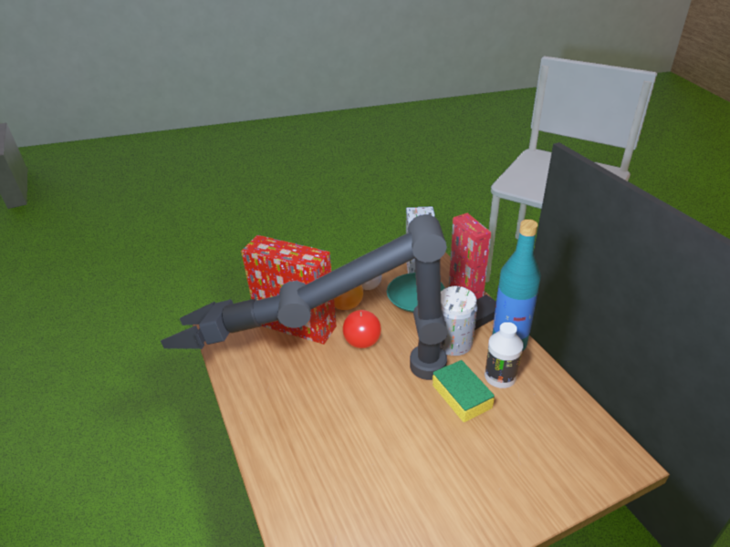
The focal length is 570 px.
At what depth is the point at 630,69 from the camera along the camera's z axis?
6.800 feet

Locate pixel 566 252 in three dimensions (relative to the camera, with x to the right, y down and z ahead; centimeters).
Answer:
(55.6, -5.7, 156.5)

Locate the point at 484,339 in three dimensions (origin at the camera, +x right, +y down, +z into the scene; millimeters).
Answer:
(260, 143, 1228)

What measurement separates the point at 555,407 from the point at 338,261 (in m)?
1.66

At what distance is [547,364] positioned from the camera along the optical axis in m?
1.17

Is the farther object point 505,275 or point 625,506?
point 625,506

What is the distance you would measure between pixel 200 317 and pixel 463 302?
51.5 cm

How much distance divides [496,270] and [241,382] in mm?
1637

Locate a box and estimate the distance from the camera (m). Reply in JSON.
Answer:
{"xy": [469, 254], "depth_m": 1.246}

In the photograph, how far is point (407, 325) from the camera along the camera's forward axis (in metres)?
1.27

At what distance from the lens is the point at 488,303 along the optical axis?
1.28m

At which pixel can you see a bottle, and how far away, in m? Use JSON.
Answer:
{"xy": [504, 356], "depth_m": 1.068}

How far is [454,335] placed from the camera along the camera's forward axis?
1.15 meters

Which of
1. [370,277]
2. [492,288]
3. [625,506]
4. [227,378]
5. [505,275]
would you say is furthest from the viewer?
[492,288]

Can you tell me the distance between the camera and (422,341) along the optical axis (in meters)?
1.08

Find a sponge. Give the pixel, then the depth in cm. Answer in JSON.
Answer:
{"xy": [463, 390], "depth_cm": 107.0}

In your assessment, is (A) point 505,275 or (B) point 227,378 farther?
(B) point 227,378

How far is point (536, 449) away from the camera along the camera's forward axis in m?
1.01

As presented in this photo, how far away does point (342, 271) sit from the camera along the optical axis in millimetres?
978

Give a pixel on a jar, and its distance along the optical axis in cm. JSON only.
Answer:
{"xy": [458, 320], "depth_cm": 112.4}

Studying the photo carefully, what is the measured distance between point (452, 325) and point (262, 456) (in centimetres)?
43.9
